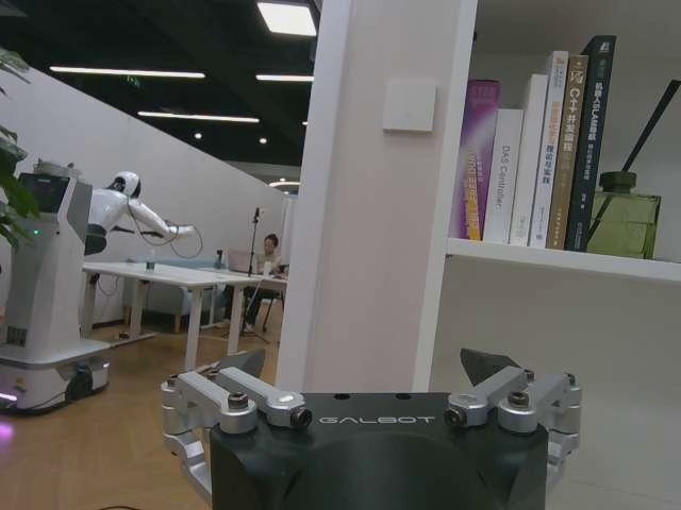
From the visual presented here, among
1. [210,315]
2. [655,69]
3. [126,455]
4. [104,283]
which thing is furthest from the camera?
[210,315]

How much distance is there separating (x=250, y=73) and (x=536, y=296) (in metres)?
6.35

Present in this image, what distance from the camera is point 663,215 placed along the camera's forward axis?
633 millimetres

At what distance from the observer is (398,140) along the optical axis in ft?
2.37

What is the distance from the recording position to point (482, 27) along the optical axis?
0.62m

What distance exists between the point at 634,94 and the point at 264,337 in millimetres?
4295

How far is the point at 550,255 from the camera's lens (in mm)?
454

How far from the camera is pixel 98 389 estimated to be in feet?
8.41

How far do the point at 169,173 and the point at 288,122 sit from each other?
2252mm

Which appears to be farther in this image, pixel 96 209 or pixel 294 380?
pixel 96 209

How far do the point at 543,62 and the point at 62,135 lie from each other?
13.191ft

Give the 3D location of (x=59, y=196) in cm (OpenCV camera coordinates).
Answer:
(-147.0, -33.1, 217.5)

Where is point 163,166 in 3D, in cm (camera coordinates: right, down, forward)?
(-200.9, -105.7, 473.2)

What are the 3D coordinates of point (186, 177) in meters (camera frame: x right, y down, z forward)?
(-1.885, -0.999, 5.121)

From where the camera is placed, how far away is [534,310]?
26.28 inches

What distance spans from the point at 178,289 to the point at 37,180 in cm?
207.2

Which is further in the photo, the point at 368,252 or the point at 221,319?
the point at 221,319

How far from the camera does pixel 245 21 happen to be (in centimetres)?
543.9

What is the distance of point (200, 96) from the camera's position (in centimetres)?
660.9

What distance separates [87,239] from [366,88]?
2.30m

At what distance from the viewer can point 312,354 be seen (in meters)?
0.75

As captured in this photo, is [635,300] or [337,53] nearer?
[635,300]

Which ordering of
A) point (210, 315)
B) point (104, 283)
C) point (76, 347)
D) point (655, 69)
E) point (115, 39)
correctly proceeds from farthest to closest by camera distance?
point (115, 39)
point (210, 315)
point (104, 283)
point (76, 347)
point (655, 69)
